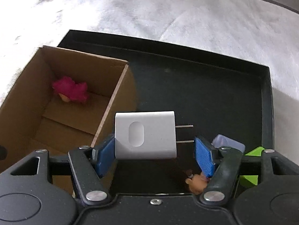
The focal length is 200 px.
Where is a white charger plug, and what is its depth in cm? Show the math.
Pixel: (145, 133)
Endpoints: (144, 112), (146, 159)
Size in the image = sqrt((146 - 144)^2 + (159 - 112)^2) = 47 px
Actual size ≈ 3.3 cm
Distance = focal length * actual size / size in the image = 200 * 3.3 / 47 = 14.0 cm
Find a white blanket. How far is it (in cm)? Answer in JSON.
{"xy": [150, 7], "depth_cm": 52.0}
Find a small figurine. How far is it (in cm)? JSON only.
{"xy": [195, 182], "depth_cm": 24.5}
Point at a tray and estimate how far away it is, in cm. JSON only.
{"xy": [190, 79], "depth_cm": 36.9}
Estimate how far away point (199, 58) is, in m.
0.38
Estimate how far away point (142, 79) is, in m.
0.37
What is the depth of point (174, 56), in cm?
39.2
